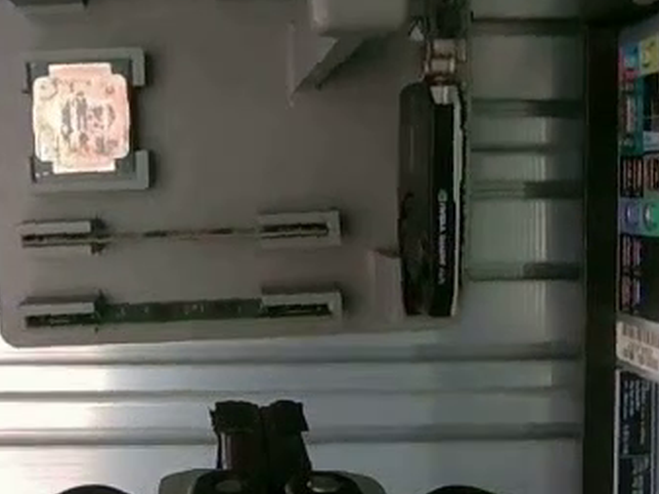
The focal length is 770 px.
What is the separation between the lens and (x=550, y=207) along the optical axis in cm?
39.1

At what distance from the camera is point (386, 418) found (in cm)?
38.5

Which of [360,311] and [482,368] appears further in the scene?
[482,368]

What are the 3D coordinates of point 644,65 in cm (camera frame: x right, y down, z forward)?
(13.5, -7.9, 34.8)

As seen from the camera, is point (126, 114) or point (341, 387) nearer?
point (126, 114)

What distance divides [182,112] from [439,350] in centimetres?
16.8

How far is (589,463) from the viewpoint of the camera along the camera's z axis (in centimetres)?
39.4

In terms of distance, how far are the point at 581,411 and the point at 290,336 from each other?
152 mm

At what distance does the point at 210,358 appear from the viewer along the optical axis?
1.212 feet

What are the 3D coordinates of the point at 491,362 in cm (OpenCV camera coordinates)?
(7.7, 5.5, 39.1)

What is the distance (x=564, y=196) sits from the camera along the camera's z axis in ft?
1.29

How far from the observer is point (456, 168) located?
0.29 m

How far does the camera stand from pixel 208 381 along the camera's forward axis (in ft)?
1.21

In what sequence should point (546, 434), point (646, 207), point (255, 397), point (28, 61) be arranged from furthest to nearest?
point (546, 434), point (255, 397), point (646, 207), point (28, 61)

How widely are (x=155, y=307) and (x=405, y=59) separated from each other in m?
0.16

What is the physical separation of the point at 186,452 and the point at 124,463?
0.03 metres

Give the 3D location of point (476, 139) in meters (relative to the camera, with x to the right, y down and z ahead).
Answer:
(0.070, -0.052, 0.384)

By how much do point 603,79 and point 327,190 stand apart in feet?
0.45

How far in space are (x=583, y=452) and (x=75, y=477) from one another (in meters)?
0.25

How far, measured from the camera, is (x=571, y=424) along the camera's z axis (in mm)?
401

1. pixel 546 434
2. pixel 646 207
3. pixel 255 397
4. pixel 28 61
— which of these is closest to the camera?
pixel 28 61

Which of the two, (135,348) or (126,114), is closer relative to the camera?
(126,114)

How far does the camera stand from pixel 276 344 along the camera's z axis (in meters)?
0.37
